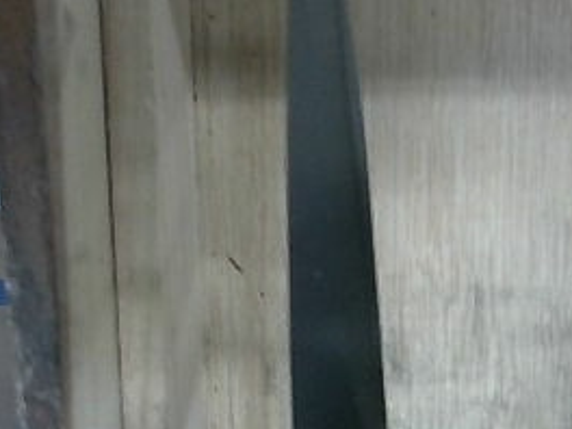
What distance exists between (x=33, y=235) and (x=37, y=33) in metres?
0.03

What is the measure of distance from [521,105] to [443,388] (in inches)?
2.67

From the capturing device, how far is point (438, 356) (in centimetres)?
23.5

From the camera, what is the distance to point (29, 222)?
0.17 m

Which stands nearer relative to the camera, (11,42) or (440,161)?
(11,42)

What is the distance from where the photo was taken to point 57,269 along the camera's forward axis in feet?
0.57

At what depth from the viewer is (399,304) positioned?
0.23 m

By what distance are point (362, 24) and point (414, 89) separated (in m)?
0.02

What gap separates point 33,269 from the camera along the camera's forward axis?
6.79 inches

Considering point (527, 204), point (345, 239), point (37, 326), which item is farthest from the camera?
point (527, 204)

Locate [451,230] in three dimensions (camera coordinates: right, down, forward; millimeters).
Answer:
(38, 4, 230)

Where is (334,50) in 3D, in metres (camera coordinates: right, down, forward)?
(0.008, -0.026, 0.164)

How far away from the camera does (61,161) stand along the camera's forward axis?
0.18m

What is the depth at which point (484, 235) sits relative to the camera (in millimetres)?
229

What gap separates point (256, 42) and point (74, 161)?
6.3 cm

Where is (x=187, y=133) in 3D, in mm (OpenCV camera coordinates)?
(-22, -18, 228)

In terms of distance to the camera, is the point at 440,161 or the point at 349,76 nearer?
the point at 349,76

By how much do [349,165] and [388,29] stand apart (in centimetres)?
7.5

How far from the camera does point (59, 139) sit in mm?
175

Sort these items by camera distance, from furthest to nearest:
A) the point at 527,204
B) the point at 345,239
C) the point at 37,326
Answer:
the point at 527,204, the point at 37,326, the point at 345,239

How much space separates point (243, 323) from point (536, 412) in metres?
0.07

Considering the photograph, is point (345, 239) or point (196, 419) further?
point (196, 419)

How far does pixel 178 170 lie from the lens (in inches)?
8.71
